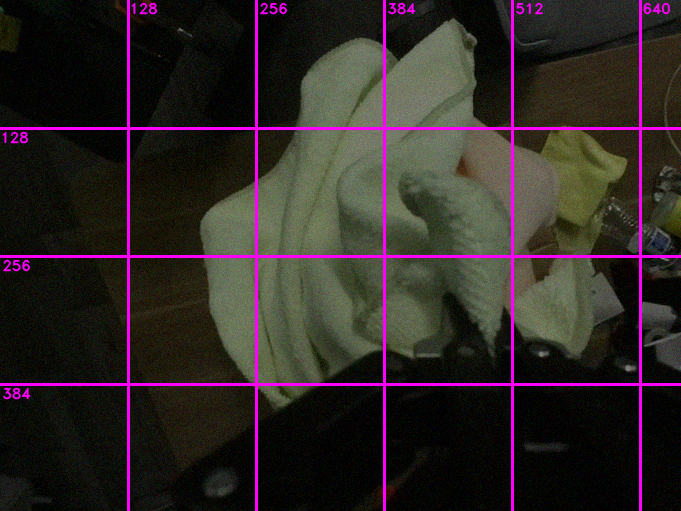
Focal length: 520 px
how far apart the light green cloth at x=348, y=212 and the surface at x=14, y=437 around 221.6 cm
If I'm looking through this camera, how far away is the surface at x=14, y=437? around 193.7 cm
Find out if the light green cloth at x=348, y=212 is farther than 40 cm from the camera no
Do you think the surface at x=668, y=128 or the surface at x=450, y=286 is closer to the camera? the surface at x=450, y=286
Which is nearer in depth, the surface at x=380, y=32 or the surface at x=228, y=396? the surface at x=228, y=396
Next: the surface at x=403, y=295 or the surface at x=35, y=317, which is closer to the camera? the surface at x=403, y=295
